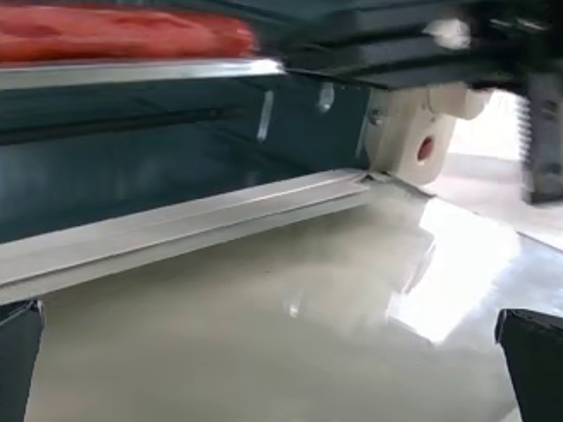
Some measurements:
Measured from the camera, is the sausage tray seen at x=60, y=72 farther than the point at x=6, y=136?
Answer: Nope.
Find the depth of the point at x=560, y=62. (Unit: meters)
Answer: 0.211 meters.
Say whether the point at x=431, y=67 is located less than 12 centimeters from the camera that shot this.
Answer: Nope.
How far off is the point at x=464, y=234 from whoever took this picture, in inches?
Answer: 15.3 inches, roughly.
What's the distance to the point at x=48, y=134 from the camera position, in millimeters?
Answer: Approximately 375 millimeters.
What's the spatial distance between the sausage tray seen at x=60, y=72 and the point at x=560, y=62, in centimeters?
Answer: The distance is about 15.5 centimeters.
